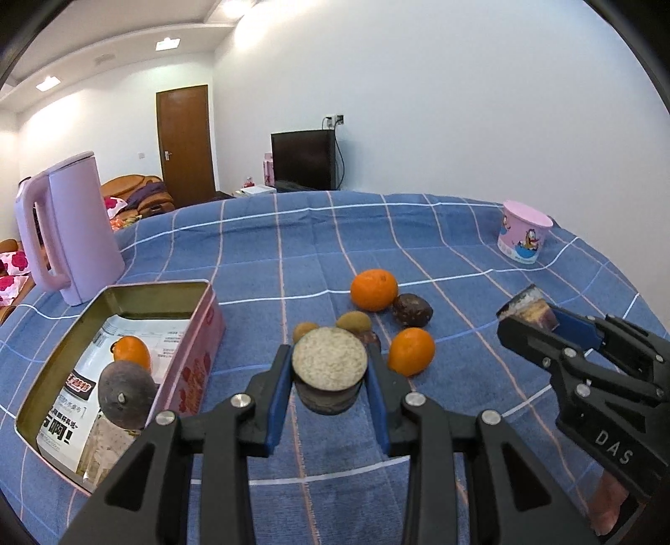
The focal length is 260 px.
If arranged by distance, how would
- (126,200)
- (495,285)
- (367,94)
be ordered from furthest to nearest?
(126,200), (367,94), (495,285)

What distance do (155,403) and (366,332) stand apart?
0.514 feet

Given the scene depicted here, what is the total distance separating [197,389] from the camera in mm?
159

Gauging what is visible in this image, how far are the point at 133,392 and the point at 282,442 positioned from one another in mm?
101

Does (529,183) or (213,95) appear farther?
(213,95)

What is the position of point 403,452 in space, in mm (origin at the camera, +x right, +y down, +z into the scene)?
(24, 52, 65)

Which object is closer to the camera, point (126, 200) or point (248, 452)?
point (248, 452)

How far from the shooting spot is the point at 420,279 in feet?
0.981

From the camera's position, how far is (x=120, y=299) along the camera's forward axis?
21.9cm

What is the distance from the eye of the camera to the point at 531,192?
76.7 centimetres

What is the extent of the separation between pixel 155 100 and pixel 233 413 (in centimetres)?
455.1

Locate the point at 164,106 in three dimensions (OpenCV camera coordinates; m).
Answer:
(-2.516, -2.770, 2.599)

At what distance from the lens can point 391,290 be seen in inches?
9.29

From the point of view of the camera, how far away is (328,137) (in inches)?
55.34

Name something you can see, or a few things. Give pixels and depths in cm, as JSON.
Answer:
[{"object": "single tin", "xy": [197, 336], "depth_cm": 17.0}, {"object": "blue checked table", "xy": [439, 260], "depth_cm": 34.2}]

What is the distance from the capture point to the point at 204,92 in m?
2.905

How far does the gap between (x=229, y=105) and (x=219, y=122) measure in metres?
0.537

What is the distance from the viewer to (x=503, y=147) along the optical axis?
786mm
